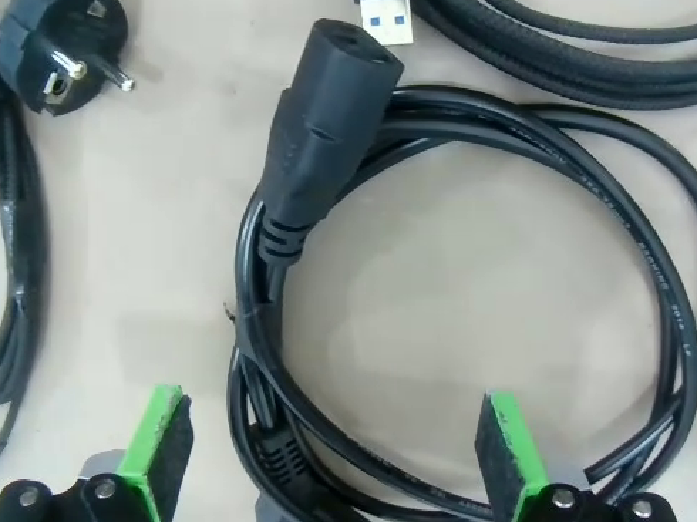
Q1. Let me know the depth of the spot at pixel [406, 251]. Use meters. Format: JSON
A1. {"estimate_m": 0.149}

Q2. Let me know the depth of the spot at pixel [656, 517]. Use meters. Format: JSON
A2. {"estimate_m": 0.076}

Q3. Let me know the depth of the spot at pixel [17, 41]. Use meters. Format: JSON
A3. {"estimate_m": 0.106}

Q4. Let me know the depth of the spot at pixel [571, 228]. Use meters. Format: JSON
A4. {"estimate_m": 0.143}

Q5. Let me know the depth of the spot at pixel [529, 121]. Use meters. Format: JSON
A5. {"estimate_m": 0.125}

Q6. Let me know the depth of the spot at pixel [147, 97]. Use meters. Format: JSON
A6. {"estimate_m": 0.141}

